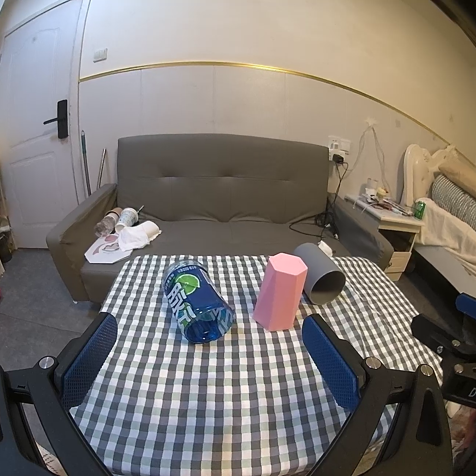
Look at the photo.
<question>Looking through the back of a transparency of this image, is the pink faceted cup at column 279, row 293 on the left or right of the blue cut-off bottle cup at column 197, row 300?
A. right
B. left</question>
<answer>B. left</answer>
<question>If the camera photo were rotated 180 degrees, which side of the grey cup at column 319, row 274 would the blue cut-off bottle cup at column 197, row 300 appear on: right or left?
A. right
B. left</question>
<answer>A. right</answer>
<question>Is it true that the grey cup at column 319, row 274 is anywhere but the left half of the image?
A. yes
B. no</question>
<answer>A. yes</answer>
